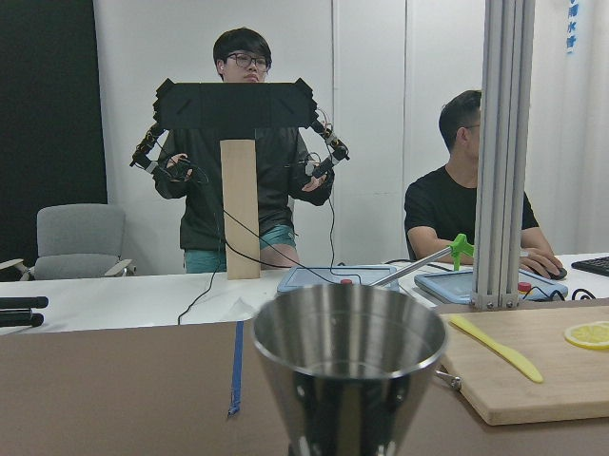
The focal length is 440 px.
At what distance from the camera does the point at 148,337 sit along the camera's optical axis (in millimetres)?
615

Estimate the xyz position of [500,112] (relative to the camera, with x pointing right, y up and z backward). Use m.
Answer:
(0.281, 0.170, -0.637)

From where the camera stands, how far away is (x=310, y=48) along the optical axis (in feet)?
8.038

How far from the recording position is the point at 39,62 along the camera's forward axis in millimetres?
2132

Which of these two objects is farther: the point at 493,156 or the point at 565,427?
the point at 493,156

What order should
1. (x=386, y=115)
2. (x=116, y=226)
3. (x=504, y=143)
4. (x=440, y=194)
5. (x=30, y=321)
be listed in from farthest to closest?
(x=386, y=115) > (x=116, y=226) > (x=440, y=194) > (x=30, y=321) > (x=504, y=143)

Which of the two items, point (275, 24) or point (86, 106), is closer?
point (86, 106)

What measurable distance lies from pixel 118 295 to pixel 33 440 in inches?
30.99

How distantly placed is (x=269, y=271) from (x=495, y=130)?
0.850 metres

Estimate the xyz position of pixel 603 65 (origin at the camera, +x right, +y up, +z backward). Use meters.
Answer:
(1.543, 0.856, -2.269)

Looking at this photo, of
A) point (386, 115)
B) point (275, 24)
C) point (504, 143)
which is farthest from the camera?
point (386, 115)

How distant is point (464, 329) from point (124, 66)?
2.306 m

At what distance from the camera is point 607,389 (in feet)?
1.393

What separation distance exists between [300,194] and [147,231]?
1.191 metres

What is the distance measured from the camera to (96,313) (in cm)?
102.5

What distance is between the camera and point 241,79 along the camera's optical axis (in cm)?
140.9

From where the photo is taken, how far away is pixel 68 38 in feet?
7.056

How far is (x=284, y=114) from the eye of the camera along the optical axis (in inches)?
47.67

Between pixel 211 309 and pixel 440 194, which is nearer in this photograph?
pixel 211 309

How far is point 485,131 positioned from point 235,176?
2.430 feet

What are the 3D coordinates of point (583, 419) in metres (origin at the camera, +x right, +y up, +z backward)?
(0.258, -0.175, -0.406)

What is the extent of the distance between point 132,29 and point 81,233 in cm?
108.1

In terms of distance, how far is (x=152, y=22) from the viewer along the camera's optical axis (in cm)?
230.0
